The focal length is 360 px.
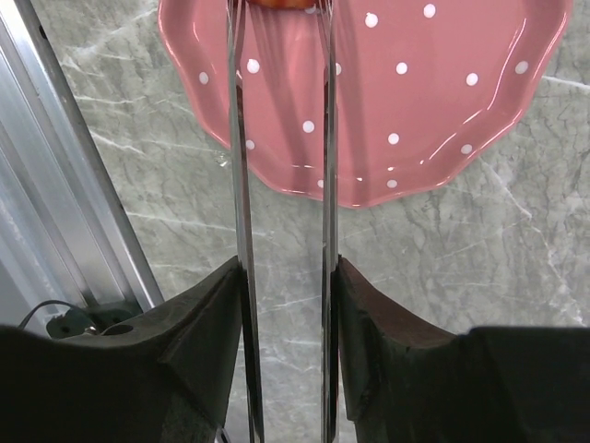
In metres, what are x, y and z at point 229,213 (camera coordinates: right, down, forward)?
(-0.048, -0.004, 0.240)

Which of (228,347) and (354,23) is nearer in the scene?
(228,347)

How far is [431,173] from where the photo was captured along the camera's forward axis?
8.26 inches

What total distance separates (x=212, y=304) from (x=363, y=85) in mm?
152

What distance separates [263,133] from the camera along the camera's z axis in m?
0.208

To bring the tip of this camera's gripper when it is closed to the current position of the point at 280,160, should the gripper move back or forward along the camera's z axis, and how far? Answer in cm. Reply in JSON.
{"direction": "forward", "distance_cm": 6.3}

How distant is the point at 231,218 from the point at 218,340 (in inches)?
5.74

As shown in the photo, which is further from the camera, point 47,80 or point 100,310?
point 100,310

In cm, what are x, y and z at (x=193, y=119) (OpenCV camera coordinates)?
(-6.4, -5.9, 21.4)

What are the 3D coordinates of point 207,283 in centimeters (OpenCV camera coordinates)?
(-2.9, 2.0, 11.1)

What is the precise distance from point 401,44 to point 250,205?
129mm

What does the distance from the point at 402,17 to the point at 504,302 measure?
21.4cm

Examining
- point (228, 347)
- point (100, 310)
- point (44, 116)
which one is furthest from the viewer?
point (100, 310)

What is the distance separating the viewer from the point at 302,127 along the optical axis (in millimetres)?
208

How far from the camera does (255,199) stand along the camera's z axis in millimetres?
236

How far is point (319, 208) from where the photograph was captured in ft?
0.784

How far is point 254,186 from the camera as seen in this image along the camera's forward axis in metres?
0.232

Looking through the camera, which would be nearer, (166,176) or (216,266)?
(166,176)

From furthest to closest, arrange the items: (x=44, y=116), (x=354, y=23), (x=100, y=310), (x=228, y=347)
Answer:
(x=100, y=310)
(x=44, y=116)
(x=354, y=23)
(x=228, y=347)

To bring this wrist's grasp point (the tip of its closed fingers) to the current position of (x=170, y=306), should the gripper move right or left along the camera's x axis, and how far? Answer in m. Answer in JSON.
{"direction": "left", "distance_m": 0.028}

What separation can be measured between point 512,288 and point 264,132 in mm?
214

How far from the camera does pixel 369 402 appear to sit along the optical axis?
0.066 meters

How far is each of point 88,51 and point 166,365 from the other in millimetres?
202

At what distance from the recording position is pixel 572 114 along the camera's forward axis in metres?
0.217

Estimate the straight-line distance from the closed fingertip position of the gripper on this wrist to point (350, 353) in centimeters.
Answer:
6.1

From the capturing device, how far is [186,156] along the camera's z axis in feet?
0.733

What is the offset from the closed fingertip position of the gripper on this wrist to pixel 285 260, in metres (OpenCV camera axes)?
(-0.006, 0.010, 0.106)
